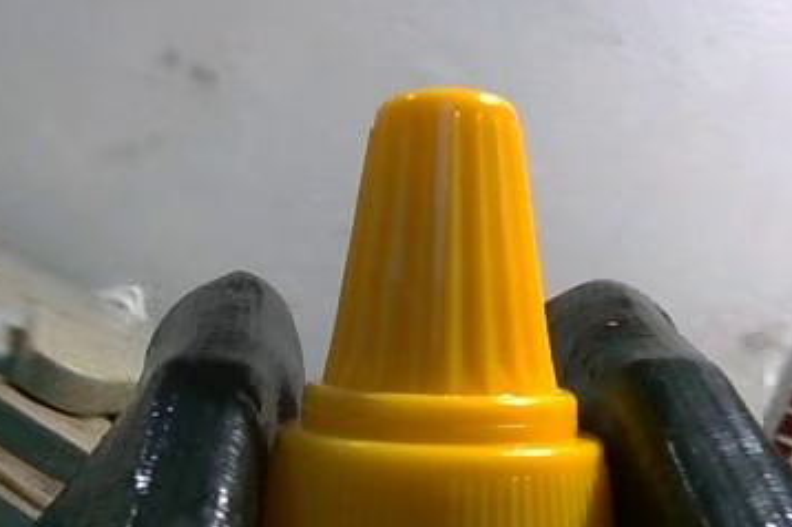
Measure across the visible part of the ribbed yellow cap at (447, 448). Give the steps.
Physical size ~ 2.5 cm
Endpoints: (277, 447), (600, 450)
Size in the image = sqrt((600 - 277)**2 + (450 - 447)**2) = 323 px
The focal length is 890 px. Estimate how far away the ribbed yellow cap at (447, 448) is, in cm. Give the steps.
Distance from the camera = focal length * physical size / size in the image = 890 * 2.5 / 323 = 6.9 cm
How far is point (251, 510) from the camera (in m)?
0.066
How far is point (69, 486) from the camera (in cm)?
6.5
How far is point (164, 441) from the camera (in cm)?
6.6
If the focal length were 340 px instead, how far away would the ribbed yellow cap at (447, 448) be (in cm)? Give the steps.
Distance from the camera = focal length * physical size / size in the image = 340 * 2.5 / 323 = 2.6 cm
